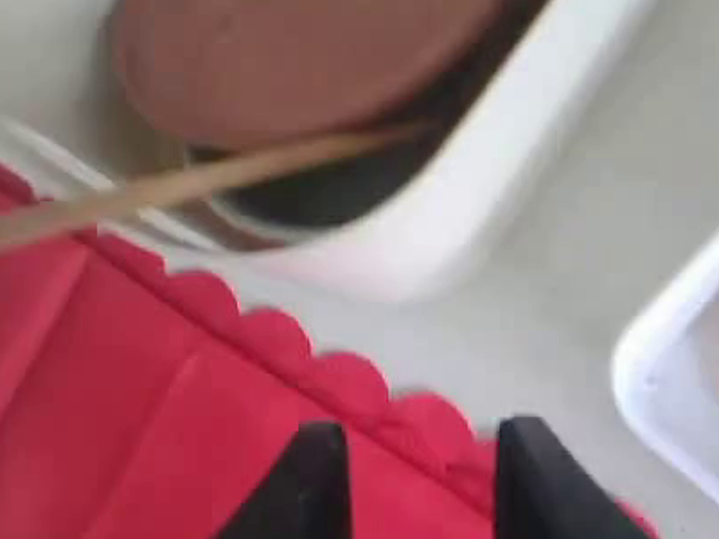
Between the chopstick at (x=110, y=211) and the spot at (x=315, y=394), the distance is 14.4 centimetres.
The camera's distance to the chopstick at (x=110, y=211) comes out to 19.5 centimetres.
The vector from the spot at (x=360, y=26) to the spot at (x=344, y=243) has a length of 9.4 centimetres.
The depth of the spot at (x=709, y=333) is 28.7 centimetres.
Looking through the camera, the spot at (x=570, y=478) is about 9.7 centimetres away.
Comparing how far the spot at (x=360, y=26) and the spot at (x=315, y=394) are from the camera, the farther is the spot at (x=315, y=394).
